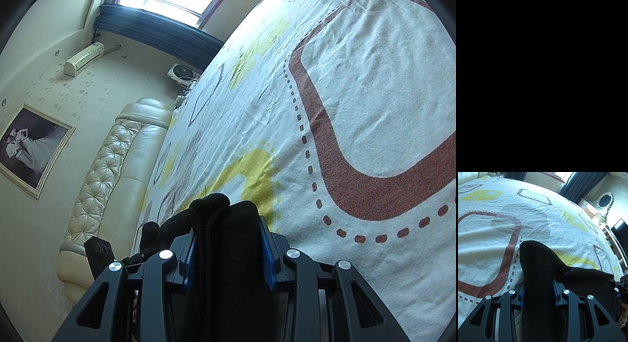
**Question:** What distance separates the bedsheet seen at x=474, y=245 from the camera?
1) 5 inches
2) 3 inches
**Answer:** 1

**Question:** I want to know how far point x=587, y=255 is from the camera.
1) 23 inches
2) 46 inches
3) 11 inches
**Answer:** 3

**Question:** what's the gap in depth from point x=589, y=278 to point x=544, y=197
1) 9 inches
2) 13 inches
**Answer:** 2

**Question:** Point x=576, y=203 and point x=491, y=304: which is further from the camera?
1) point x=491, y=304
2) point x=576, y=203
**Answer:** 2

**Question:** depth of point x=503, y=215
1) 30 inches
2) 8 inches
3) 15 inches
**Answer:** 2

